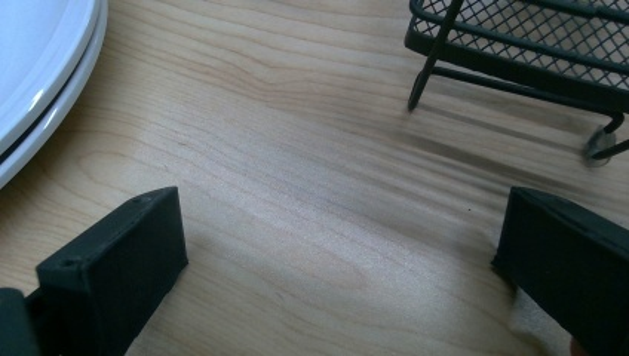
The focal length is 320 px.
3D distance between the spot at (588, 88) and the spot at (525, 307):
0.062 metres.
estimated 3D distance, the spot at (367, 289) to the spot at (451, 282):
0.024 metres.
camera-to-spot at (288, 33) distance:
0.139 metres.
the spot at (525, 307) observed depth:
0.089 metres.
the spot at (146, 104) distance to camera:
0.122 metres.
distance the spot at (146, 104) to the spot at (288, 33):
0.065 metres.
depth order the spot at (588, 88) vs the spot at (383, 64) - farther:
The spot at (383, 64).
